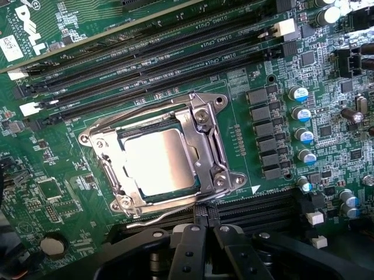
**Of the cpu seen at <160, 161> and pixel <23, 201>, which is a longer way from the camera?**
pixel <23, 201>

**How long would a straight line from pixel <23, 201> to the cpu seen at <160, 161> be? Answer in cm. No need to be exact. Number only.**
12

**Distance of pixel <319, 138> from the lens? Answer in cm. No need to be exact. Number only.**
14

